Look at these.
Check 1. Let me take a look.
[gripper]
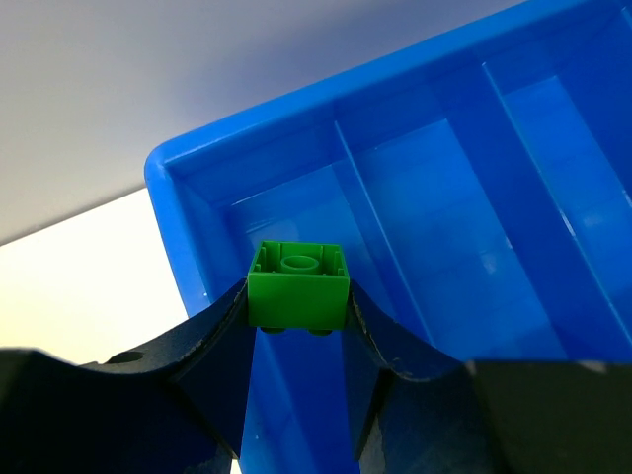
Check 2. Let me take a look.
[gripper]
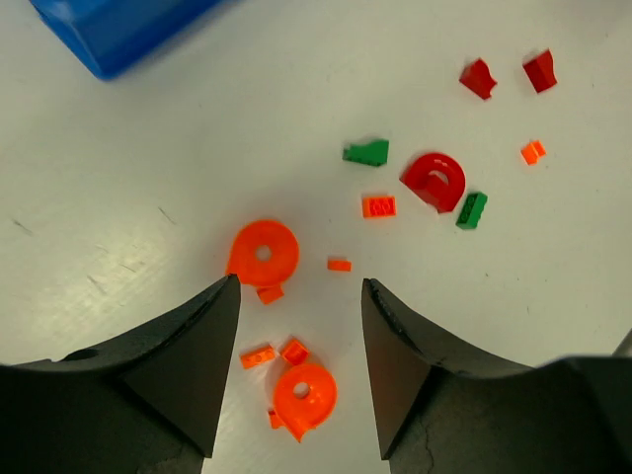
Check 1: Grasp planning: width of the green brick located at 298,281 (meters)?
0.032

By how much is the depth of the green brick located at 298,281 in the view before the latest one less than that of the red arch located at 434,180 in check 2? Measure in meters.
0.190

